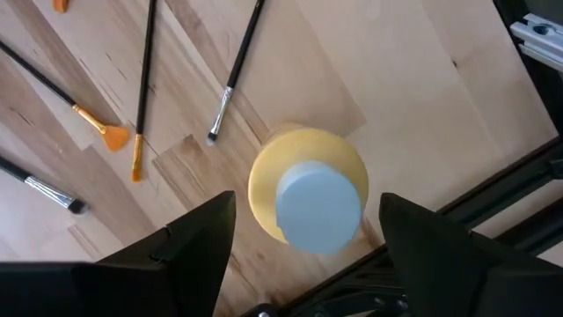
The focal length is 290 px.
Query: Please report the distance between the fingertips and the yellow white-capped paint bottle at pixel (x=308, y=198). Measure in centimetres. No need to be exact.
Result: 2
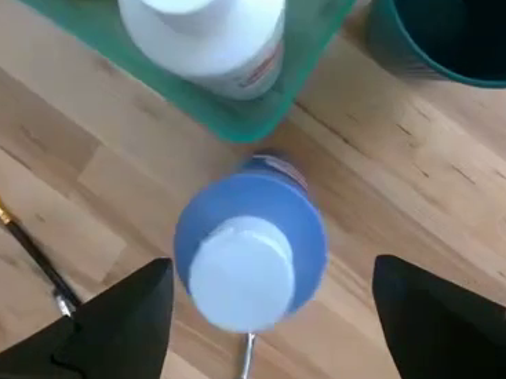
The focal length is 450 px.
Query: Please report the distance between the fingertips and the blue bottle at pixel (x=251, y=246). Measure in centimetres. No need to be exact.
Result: 1
